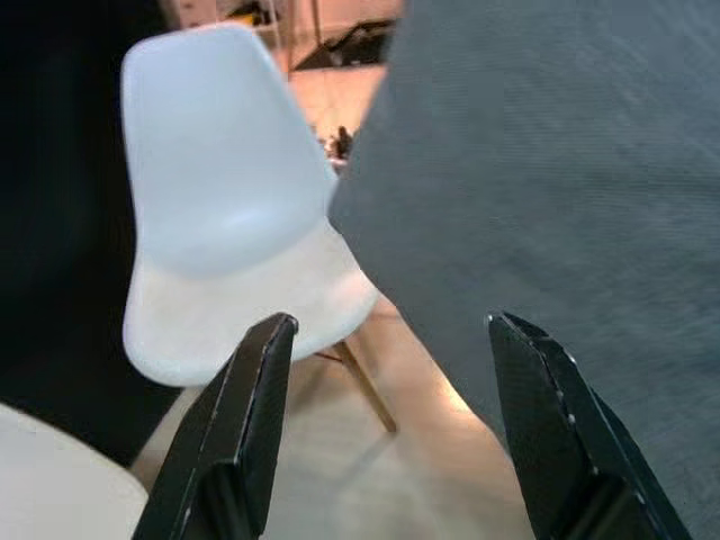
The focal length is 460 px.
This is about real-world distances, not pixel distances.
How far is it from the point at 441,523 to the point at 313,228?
565 mm

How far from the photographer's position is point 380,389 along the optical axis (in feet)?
3.281

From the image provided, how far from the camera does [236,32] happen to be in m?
0.809

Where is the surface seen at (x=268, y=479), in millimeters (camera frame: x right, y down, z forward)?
(-17, 38, 82)

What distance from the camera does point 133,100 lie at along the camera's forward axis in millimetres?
802

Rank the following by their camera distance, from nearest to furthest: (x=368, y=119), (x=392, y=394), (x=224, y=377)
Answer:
(x=224, y=377)
(x=368, y=119)
(x=392, y=394)

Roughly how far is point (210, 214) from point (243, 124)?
0.576 ft

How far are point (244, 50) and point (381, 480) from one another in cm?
81.8

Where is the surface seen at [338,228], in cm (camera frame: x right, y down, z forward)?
(-2.1, -3.3, 37.7)

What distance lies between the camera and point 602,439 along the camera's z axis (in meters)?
0.072

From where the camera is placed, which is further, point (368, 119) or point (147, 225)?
point (147, 225)

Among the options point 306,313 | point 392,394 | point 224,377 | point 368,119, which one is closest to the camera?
point 224,377

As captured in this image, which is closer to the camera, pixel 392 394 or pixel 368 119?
pixel 368 119

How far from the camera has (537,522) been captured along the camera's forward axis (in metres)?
0.084

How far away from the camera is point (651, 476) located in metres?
0.070

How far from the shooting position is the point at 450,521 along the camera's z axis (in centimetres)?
79.4

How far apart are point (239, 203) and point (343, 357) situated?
0.346 meters

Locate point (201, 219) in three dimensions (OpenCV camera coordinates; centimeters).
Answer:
(-30.1, -9.2, 85.5)

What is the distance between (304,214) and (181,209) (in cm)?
22.4

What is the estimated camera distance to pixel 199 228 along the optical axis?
2.801ft

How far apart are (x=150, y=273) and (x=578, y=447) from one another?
0.842 m

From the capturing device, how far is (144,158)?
81.8cm

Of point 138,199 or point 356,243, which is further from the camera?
point 138,199
